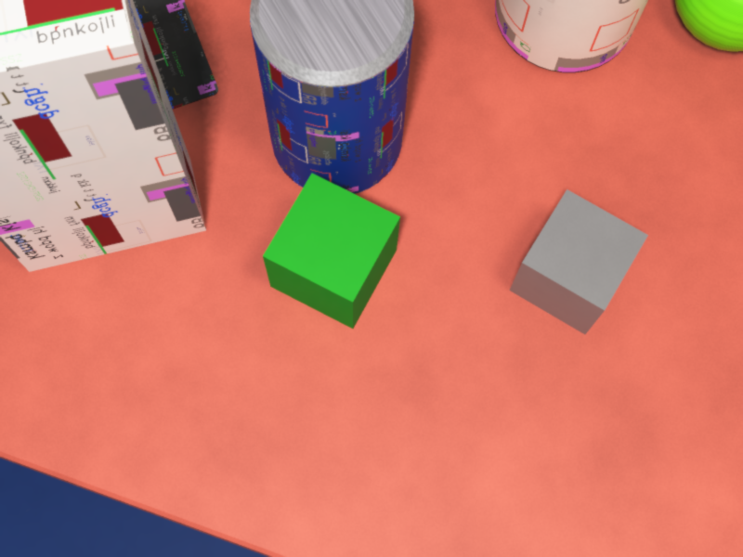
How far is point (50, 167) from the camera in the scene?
1.370 feet

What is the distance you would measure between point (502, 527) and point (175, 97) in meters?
0.27

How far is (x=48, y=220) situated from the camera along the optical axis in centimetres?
46.3

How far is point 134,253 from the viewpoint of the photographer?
1.694ft

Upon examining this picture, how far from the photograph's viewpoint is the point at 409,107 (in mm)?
543

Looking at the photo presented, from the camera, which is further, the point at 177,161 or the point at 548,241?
the point at 548,241

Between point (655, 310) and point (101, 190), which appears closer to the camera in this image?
point (101, 190)

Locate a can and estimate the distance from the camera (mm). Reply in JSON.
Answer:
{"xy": [334, 85], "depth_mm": 414}

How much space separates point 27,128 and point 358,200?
15.2 cm

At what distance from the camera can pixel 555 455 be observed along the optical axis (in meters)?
0.49

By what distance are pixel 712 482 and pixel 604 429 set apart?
0.178 ft

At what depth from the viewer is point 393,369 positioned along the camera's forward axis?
50.0 cm

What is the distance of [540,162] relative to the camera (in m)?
0.53

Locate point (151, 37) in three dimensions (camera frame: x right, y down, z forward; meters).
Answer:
(-0.115, -0.126, 0.552)

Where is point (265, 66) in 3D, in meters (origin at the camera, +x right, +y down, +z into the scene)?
(-0.043, -0.086, 0.428)

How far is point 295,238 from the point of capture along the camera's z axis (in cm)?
47.2

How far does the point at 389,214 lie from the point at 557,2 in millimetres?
127

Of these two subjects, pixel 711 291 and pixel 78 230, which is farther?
pixel 711 291

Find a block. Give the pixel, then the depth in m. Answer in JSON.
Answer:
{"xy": [578, 262], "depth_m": 0.474}
